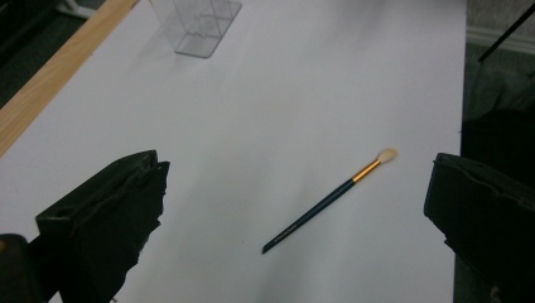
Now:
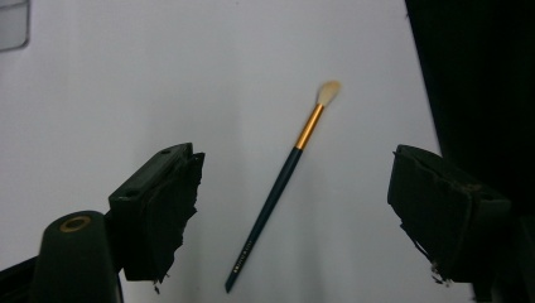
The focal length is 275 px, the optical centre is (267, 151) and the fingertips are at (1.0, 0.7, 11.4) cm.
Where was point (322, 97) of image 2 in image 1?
[381, 156]
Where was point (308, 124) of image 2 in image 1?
[365, 169]
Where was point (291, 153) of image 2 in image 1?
[345, 183]
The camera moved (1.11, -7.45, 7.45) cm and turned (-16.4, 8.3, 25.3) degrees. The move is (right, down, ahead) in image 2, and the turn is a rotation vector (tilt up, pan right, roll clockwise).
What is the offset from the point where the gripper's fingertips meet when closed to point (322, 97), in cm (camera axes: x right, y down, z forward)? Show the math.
In image 1: (381, 156)
Lens distortion: small
Without the rotation = (381, 156) rotated by (16.4, -8.3, -25.3) degrees = (317, 37)
Shift in y = 37 - 97 = -60 px
Pixels from centre = 37 - 151 = -114 px
Depth = (focal length × move down - pixels from centre × move ahead) / shift = (275 × (-7.45) - (-114) × 7.45) / (-60) = (-2048.75 - (-849.3)) / (-60) = -1199.45 / (-60) = 20.0 cm
Right of the camera = (x - centre x) × depth / focal length = (322 - 267) × 20.0 / 275 = 4.0 cm
Down from the camera = (y - centre y) × depth / focal length = (97 - 151) × 20.0 / 275 = -3.9 cm
From the fingertips = (right, down, depth) - fingertips = (4.0, -3.9, 20.0) - (1.0, 0.7, 11.4) = (3.0, -4.6, 8.6) cm
Would closing now pinch that exact spot? no
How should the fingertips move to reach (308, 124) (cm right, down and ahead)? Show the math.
In image 1: (365, 169)
Lens distortion: small
Without the rotation = (365, 169) rotated by (16.4, -8.3, -25.3) degrees = (307, 57)
Shift in y = 57 - 124 = -67 px
Pixels from centre = 57 - 151 = -94 px
Depth = (focal length × move down - pixels from centre × move ahead) / shift = (275 × (-7.45) - (-94) × 7.45) / (-67) = (-2048.75 - (-700.3)) / (-67) = -1348.45 / (-67) = 20.1 cm
Right of the camera = (x - centre x) × depth / focal length = (308 - 267) × 20.1 / 275 = 3.0 cm
Down from the camera = (y - centre y) × depth / focal length = (124 - 151) × 20.1 / 275 = -2.0 cm
From the fingertips = (right, down, depth) - fingertips = (3.0, -2.0, 20.1) - (1.0, 0.7, 11.4) = (2.0, -2.7, 8.7) cm
Would closing now pinch that exact spot? no
